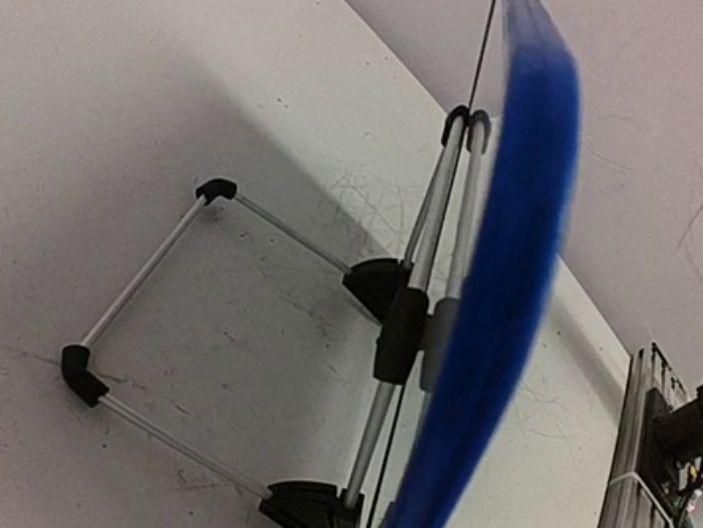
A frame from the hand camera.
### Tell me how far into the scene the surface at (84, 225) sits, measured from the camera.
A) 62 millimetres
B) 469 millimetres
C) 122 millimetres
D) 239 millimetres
D

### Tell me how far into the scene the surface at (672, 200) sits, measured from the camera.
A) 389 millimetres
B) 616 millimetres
B

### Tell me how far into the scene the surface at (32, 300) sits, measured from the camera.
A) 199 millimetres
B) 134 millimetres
A

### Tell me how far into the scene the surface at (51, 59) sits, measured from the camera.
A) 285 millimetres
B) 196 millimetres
A

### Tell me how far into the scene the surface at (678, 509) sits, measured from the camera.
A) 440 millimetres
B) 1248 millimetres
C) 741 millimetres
A

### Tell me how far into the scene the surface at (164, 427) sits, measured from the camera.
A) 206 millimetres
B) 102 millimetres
A

